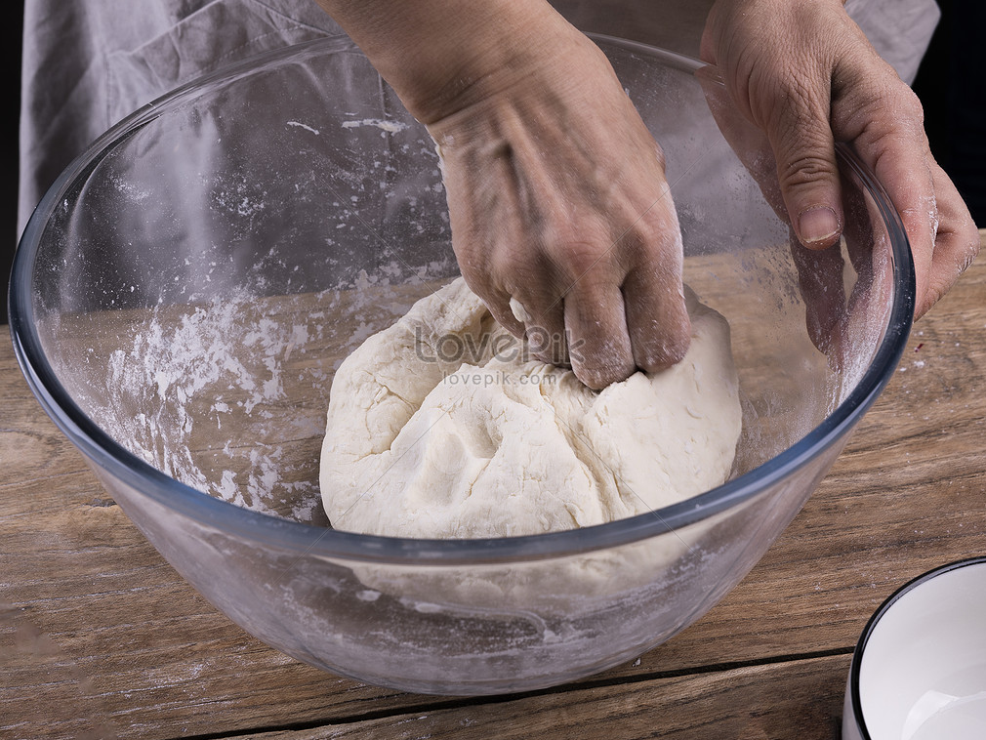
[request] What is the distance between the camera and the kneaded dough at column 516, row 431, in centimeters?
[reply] Around 39.0 centimeters.
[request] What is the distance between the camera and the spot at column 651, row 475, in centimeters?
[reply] Around 38.0 centimeters.
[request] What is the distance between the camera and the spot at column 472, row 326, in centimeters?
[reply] Around 45.3 centimeters.
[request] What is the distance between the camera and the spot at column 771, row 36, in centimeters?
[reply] Around 41.3 centimeters.
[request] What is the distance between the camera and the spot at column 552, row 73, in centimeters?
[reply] Around 34.5 centimeters.
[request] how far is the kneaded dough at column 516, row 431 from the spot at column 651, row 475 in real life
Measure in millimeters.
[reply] Around 45 millimeters.
